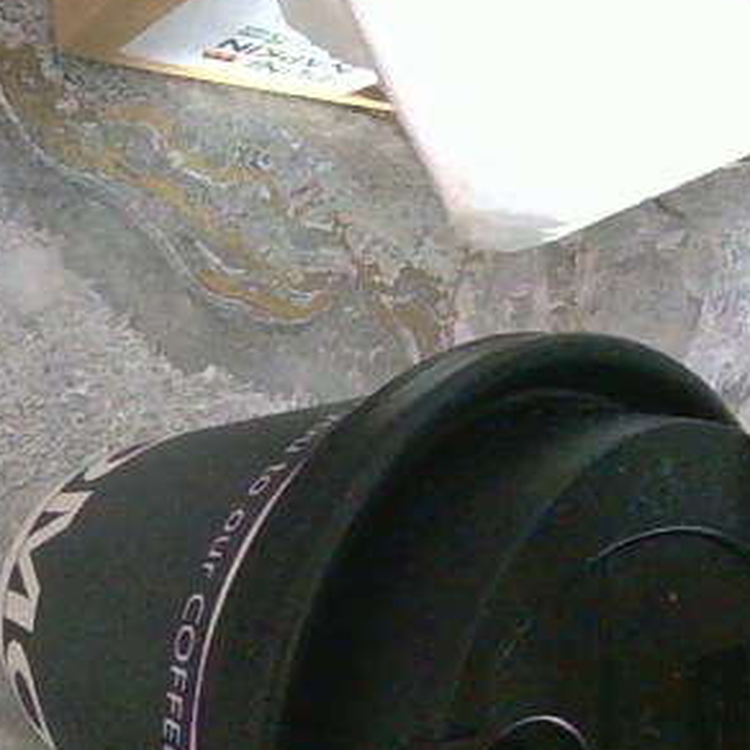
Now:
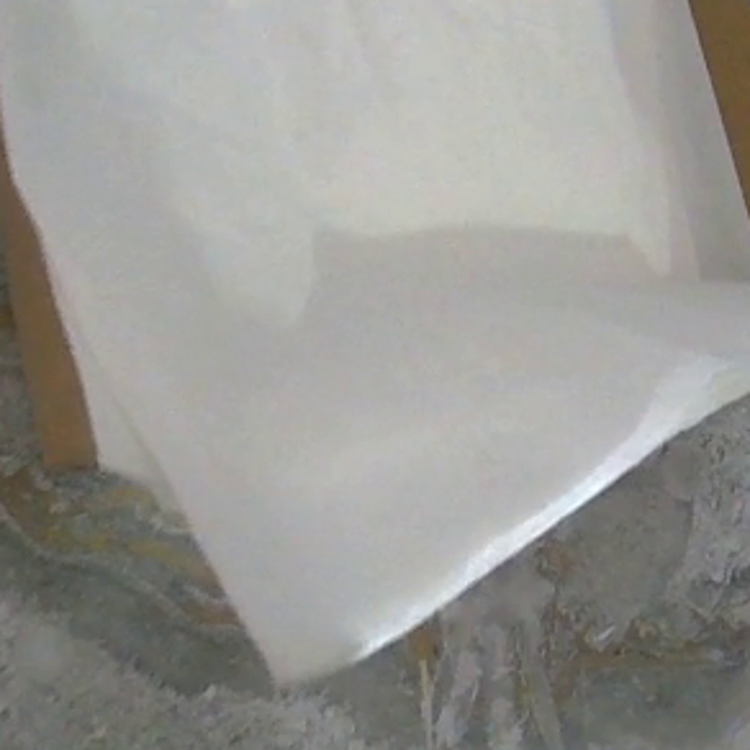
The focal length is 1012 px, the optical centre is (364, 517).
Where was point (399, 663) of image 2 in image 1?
hidden
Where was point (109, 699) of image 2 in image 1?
[96, 353]
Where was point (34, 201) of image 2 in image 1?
out of view
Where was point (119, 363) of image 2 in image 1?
out of view
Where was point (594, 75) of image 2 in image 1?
out of view
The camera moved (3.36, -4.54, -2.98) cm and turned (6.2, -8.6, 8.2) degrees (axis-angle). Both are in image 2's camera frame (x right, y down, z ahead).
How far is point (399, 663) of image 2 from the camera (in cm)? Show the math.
In image 1: hidden, so can't triangulate
Depth by eye ≈ 26.3 cm
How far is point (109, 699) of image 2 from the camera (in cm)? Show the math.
In image 1: (96, 353)
Lens distortion: small
Without the rotation = (96, 353) rotated by (-6.2, 8.6, -8.2) degrees = (243, 494)
Shift in y = 494 − 699 = -205 px
Pixels from centre = 494 − 517 = -23 px
Depth = (focal length × move down − pixels from centre × move ahead) / shift = (1012 × (-4.54) − (-23) × (-2.98)) / (-205) = (-4594.48 − 68.54) / (-205) = -4663.02 / (-205) = 22.7 cm
